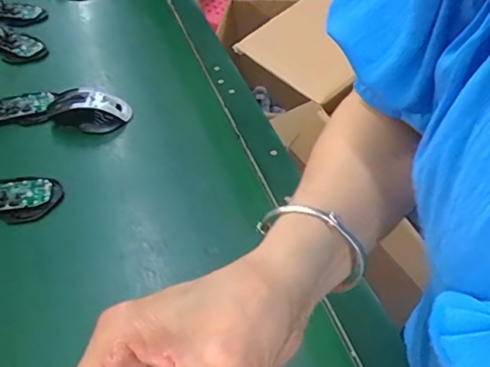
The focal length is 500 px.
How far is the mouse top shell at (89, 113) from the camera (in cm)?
73.1
